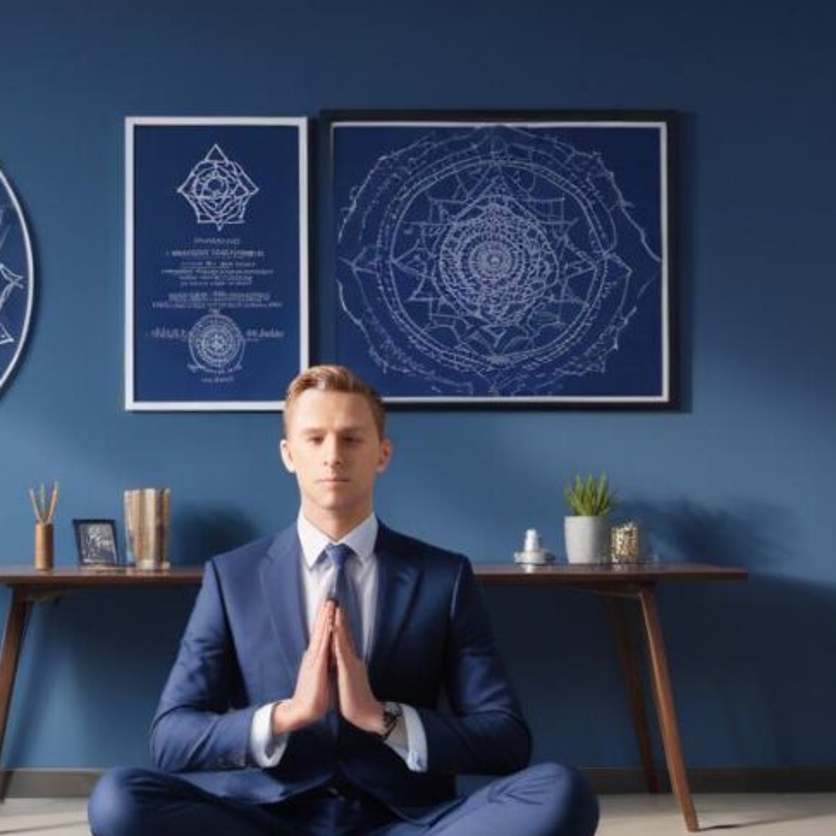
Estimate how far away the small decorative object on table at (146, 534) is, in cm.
432.8
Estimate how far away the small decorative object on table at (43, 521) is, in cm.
439.5
